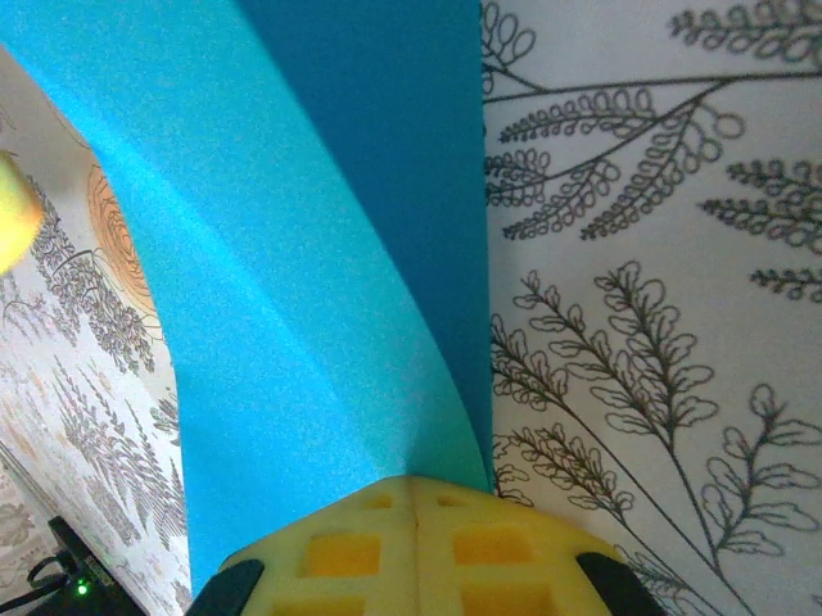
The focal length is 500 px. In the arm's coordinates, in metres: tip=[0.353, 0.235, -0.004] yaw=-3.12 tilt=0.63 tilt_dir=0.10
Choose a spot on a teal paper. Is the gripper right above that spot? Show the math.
Teal paper: at (310, 231)
Spot straight below the gripper: (421, 498)
Offset right in the image ≈ -0.020 m
Offset up in the image ≈ 0.049 m
Image right, in the arm's axes = (cos(yaw), sin(yaw)) = (cos(-3.12), sin(-3.12)) = (-1.000, -0.022)
Image up, in the arm's axes = (-sin(yaw), cos(yaw)) = (0.022, -1.000)
Move = offset right × image right + offset up × image up = -0.020 × (-1.000, -0.022) + 0.049 × (0.022, -1.000) = (0.021, -0.049) m
Target = tip + move = (0.353, 0.235) + (0.021, -0.049) = (0.374, 0.186) m
Distance to move = √(0.021² + (-0.049)²) = 0.053 m
Lined up (within 0.02 m)? 0.053 ≥ 0.02, so no
